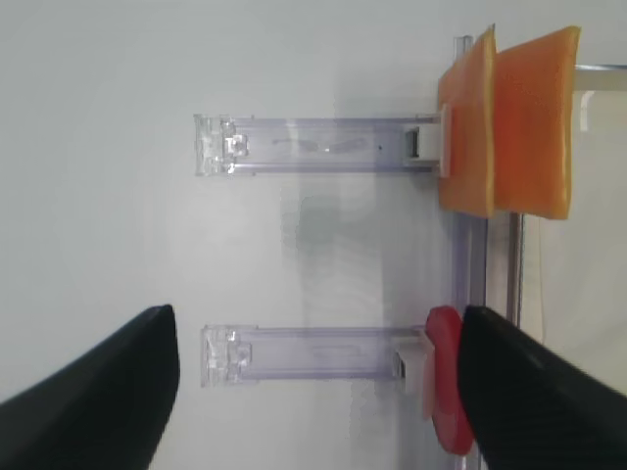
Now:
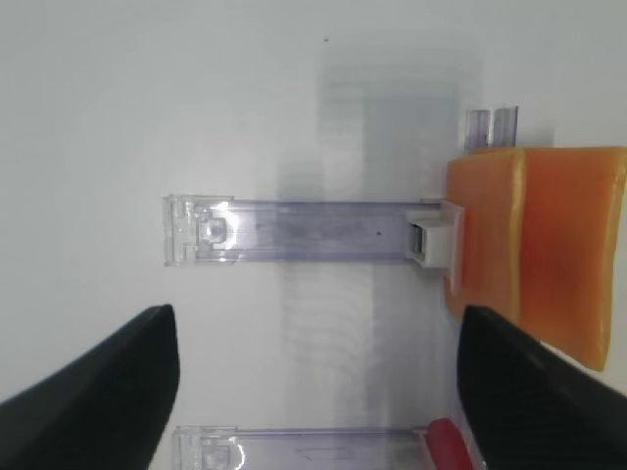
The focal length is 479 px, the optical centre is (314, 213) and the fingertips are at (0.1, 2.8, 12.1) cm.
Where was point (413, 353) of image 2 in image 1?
[413, 257]
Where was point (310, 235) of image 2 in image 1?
[320, 150]
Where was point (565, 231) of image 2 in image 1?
[532, 105]
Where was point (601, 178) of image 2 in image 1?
[557, 55]
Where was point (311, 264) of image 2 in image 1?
[321, 176]
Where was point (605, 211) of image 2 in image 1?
[562, 80]
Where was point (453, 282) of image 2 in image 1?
[442, 172]
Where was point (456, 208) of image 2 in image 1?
[442, 106]
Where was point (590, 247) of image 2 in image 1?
[551, 112]
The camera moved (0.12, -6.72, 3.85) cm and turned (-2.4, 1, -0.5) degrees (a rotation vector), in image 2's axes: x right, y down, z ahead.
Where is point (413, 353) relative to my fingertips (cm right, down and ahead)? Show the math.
In image 1: (413, 257)
Lens distortion: small
With the camera's turn undone = (413, 257) rotated by (2.4, -1, 0.5) degrees = (404, 238)
Shift in y = 238 - 353 = -115 px
Pixels from centre = 238 - 213 = 25 px
Depth = (focal length * move down - pixels from centre * move ahead) / shift = (479 * (-6.72) - 25 * 3.85) / (-115) = (-3218.88 - 96.25) / (-115) = -3315.13 / (-115) = 28.8 cm
Right of the camera = (x - centre x) * depth / focal length = (413 - 314) * 28.8 / 479 = 6.0 cm
Down from the camera = (y - centre y) * depth / focal length = (353 - 213) * 28.8 / 479 = 8.4 cm
Offset = (right, down, depth) - fingertips = (6.0, 8.4, 28.8) - (0.1, 2.8, 12.1) = (5.9, 5.6, 16.7) cm
Is that point where the fingertips would close? no
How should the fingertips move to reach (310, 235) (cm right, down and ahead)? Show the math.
In image 1: (320, 150)
Lens distortion: small
With the camera's turn undone = (320, 150) rotated by (2.4, -1, 0.5) degrees = (312, 129)
Shift in y = 129 - 235 = -106 px
Pixels from centre = 129 - 213 = -84 px
Depth = (focal length * move down - pixels from centre * move ahead) / shift = (479 * (-6.72) - (-84) * 3.85) / (-106) = (-3218.88 - (-323.4)) / (-106) = -2895.48 / (-106) = 27.3 cm
Right of the camera = (x - centre x) * depth / focal length = (310 - 314) * 27.3 / 479 = -0.2 cm
Down from the camera = (y - centre y) * depth / focal length = (235 - 213) * 27.3 / 479 = 1.3 cm
Offset = (right, down, depth) - fingertips = (-0.2, 1.3, 27.3) - (0.1, 2.8, 12.1) = (-0.3, -1.5, 15.2) cm
Is that point where the fingertips would close? no
